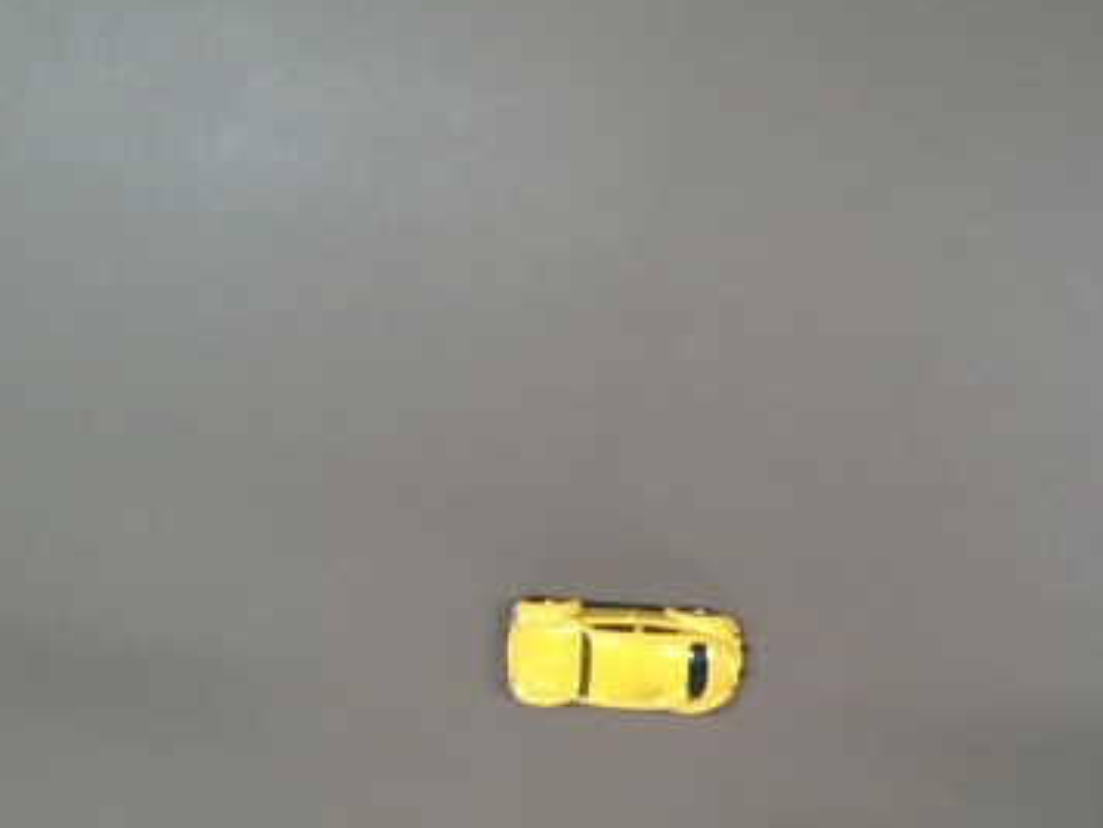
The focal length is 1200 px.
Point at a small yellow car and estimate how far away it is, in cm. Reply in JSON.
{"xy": [618, 655], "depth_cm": 52.2}
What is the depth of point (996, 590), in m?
0.55
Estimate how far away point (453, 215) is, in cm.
53.7
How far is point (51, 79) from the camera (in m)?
0.53
